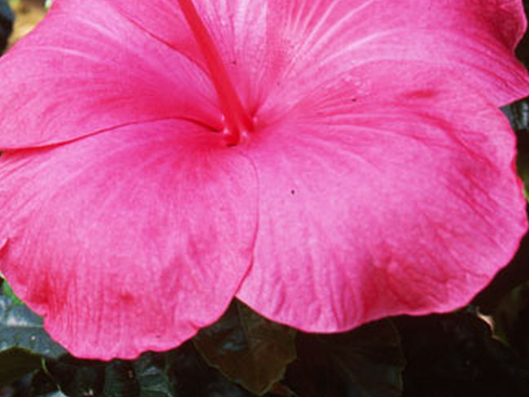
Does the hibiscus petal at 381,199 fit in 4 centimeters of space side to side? No.
